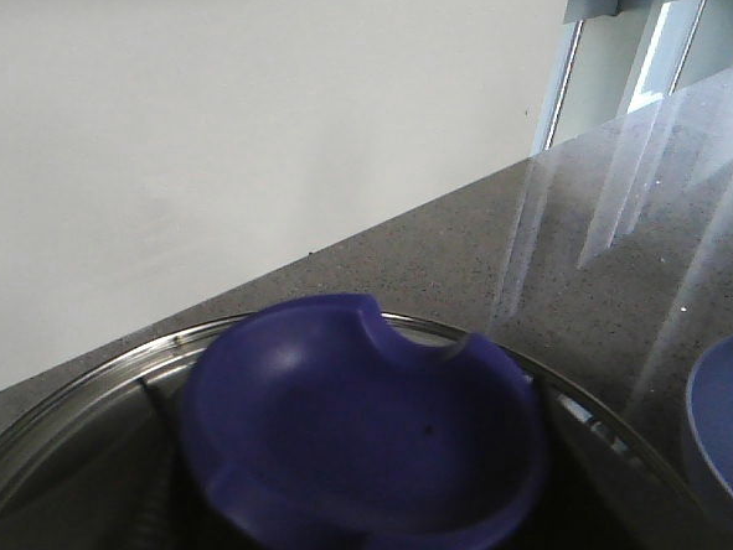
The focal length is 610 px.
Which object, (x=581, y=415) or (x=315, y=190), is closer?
(x=581, y=415)

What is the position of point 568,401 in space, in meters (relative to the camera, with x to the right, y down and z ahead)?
(0.055, 0.034, 0.168)

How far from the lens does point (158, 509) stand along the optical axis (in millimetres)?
77

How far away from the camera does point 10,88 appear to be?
1.026 feet

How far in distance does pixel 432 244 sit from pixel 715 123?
604mm

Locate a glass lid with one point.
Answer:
[70,409]

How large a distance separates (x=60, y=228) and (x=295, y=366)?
1.030ft

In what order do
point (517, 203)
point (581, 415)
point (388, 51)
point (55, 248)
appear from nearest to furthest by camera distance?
point (581, 415) → point (55, 248) → point (388, 51) → point (517, 203)

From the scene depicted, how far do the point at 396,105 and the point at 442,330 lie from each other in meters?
0.367

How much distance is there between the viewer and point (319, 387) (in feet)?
0.339

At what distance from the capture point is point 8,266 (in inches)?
14.00

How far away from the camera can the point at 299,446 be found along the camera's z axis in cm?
9.5

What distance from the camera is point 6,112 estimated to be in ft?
1.039

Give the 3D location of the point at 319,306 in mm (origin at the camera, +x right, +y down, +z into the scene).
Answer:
(-8, 6, 108)

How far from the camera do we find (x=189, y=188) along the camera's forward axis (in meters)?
0.413

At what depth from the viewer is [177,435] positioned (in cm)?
8.6

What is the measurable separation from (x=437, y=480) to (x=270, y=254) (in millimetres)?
421

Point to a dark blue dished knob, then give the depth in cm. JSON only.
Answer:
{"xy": [366, 435], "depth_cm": 9.7}

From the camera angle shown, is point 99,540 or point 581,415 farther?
point 581,415
